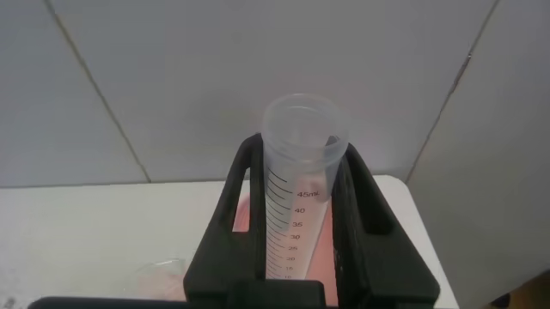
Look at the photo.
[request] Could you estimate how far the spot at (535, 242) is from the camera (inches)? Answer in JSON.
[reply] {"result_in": 23}
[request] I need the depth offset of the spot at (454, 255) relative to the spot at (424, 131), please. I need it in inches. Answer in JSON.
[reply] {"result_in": 10}
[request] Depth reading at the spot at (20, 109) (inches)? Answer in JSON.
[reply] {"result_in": 13}
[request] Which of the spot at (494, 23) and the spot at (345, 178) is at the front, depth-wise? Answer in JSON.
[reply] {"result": "spot at (345, 178)"}
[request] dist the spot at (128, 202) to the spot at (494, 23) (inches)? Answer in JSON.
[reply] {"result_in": 19}
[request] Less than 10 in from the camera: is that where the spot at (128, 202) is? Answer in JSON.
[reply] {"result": false}
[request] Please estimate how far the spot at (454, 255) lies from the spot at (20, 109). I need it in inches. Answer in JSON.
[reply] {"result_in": 32}
